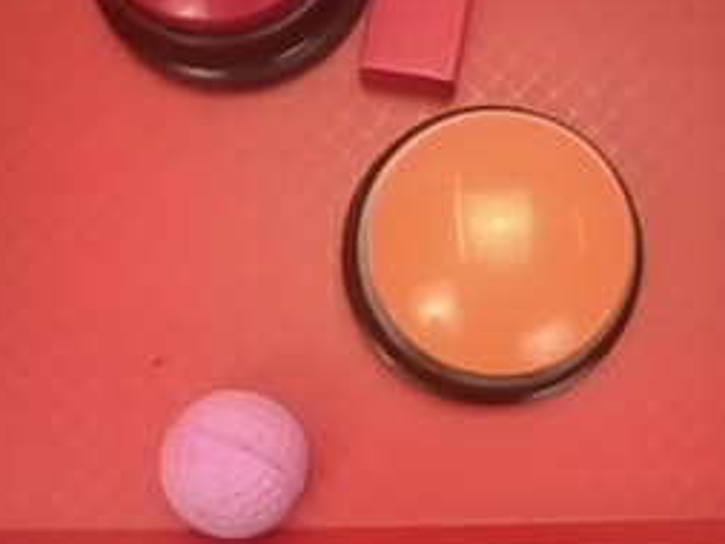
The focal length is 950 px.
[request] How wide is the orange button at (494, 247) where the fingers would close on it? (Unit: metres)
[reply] 0.080 metres.
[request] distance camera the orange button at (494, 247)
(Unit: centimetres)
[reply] 25.2 centimetres.
